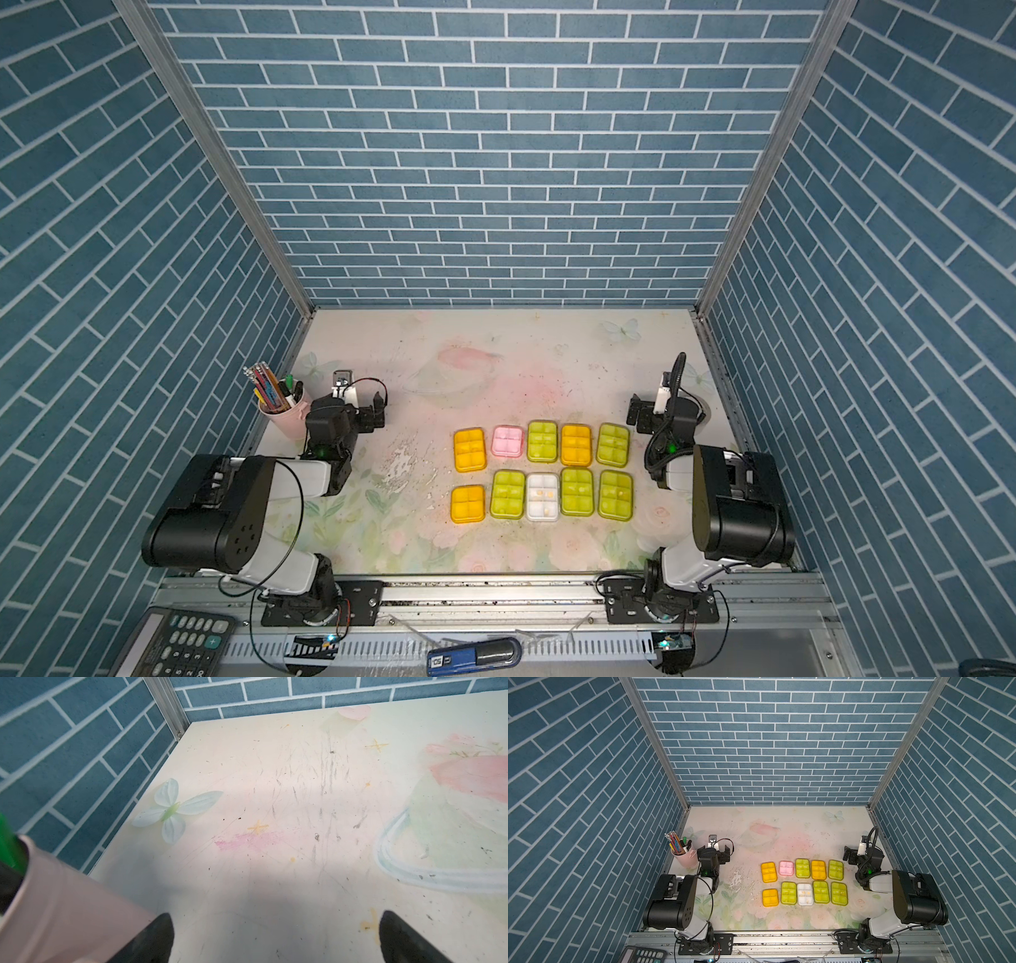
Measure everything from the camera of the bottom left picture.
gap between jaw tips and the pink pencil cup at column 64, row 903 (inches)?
The gap is 4.1 in.
